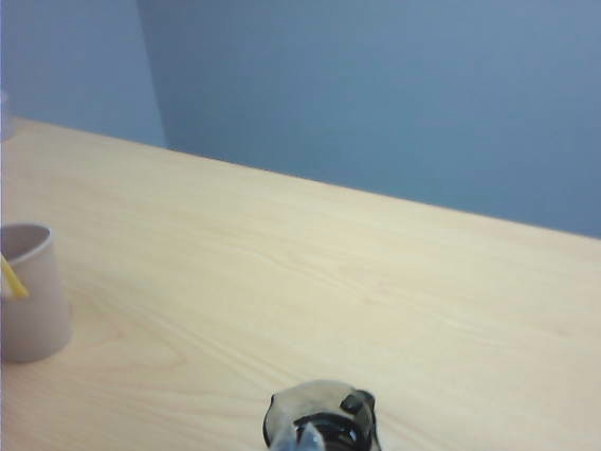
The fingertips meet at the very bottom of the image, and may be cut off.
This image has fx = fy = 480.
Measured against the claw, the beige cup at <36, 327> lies left.
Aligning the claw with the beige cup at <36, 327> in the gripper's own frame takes 0.232 m left and 0.161 m down.
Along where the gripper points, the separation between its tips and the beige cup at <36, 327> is 0.219 m.
